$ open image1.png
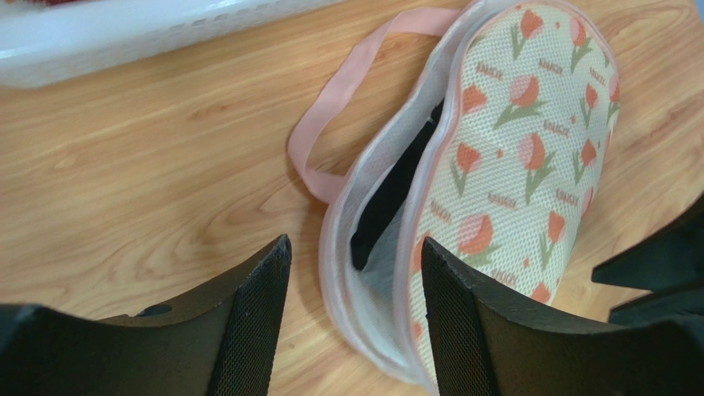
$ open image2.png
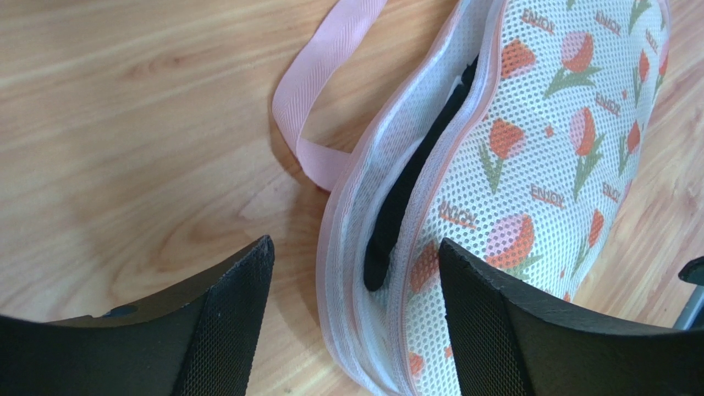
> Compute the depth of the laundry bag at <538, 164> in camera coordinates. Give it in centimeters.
Measured from the camera, the laundry bag at <538, 164> is 17.5 cm away.
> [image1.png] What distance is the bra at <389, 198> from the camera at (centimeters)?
The scene depth at the bra at <389, 198> is 23.6 cm.
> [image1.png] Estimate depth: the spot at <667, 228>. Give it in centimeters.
Measured from the camera, the spot at <667, 228> is 25.3 cm away.
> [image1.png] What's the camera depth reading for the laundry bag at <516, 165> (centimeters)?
The distance between the lens and the laundry bag at <516, 165> is 23.7 cm.
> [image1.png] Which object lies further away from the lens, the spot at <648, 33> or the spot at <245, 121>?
Between the spot at <245, 121> and the spot at <648, 33>, the one that lies farther from the camera is the spot at <648, 33>.
